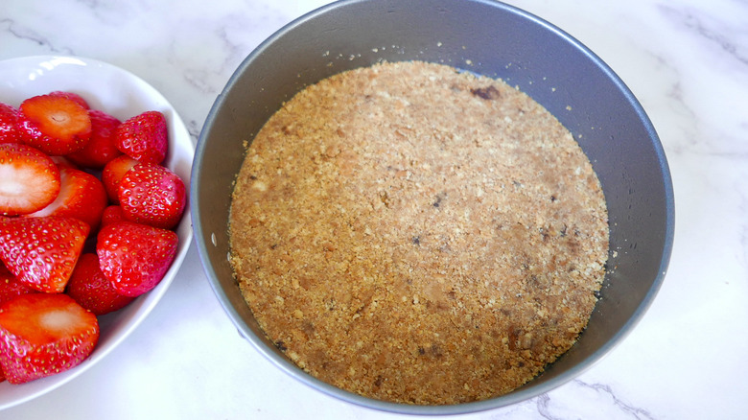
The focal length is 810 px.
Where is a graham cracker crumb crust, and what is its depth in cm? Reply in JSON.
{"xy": [419, 234], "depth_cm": 45.5}
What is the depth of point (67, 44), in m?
0.52
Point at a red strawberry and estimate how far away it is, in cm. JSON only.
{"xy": [77, 198], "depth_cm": 42.7}
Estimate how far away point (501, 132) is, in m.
0.49
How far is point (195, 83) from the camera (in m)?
0.51
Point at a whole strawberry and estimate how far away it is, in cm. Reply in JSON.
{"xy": [135, 255], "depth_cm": 40.2}
